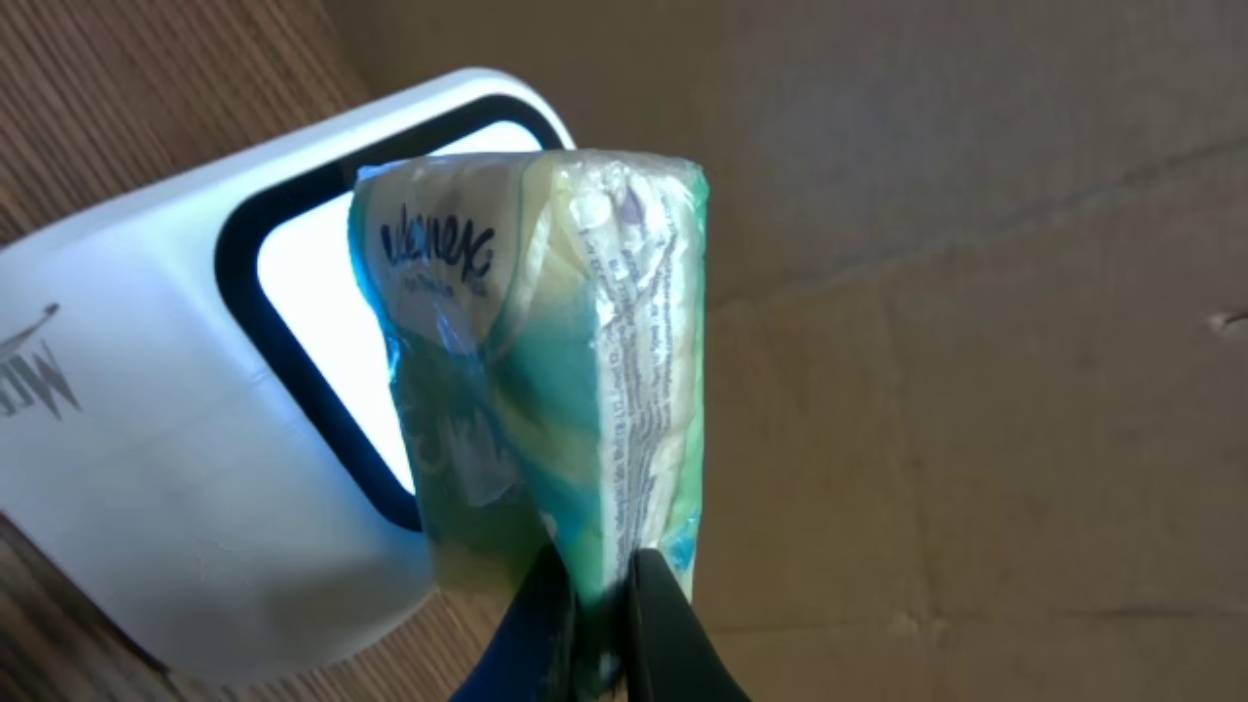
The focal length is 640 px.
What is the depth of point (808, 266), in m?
0.20
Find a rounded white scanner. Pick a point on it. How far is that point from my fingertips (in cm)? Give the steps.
Where the fingertips would meet: at (617, 580), depth ≈ 9.5 cm
Rounded white scanner: at (205, 476), depth ≈ 10.1 cm
Ahead = object depth - fingertip depth = 10.1 - 9.5 = 0.6 cm
Right of the fingertips ≈ -6.6 cm
Down from the fingertips ≈ -1.4 cm
Total distance = sqrt(ahead^2 + right^2 + down^2) = sqrt(0.6^2 + (-6.6)^2 + (-1.4)^2) = 6.8 cm
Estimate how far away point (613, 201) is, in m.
0.08
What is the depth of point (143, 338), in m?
0.10
